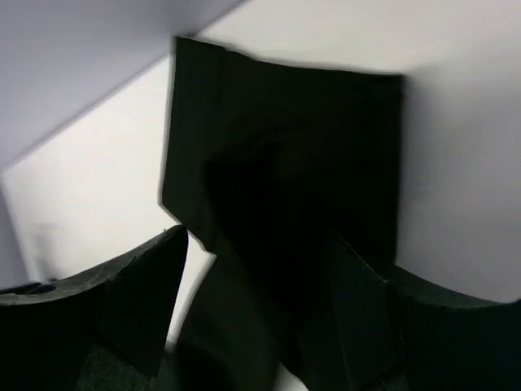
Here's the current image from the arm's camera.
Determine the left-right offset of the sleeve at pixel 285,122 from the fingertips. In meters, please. 0.013 m right
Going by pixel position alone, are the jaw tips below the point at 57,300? no
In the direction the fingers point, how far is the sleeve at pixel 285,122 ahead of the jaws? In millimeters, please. 35 mm
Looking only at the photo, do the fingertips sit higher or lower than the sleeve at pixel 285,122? lower
